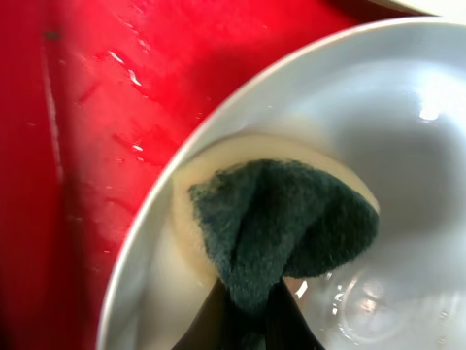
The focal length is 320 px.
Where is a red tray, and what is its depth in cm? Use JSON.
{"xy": [86, 81], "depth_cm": 8.1}
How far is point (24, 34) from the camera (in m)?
0.074
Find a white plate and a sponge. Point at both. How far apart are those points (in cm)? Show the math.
White plate: at (422, 96), depth ≈ 10.1 cm
Sponge: at (274, 209), depth ≈ 8.1 cm
Difference in the image plane ≈ 6.0 cm
Depth difference = 10.1 - 8.1 = 2.0 cm
Total distance = sqrt(difference in the image plane^2 + depth difference^2) = sqrt(6.0^2 + 2.0^2) = 6.3 cm
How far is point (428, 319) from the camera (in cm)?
12.3
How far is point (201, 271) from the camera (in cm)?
9.0
